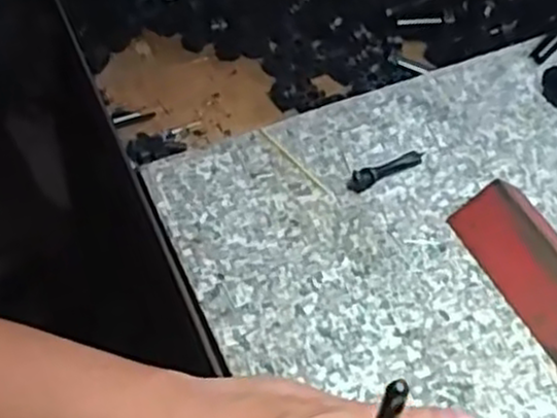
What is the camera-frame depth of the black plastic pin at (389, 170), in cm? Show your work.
Edge pixels: (347, 189), (421, 153)
Physical size across the view ~ 4.7 cm
Size in the image = sqrt((421 - 347)**2 + (189 - 153)**2) = 82 px
Focal length ~ 780 px
Distance = focal length * physical size / size in the image = 780 * 4.7 / 82 = 44.7 cm
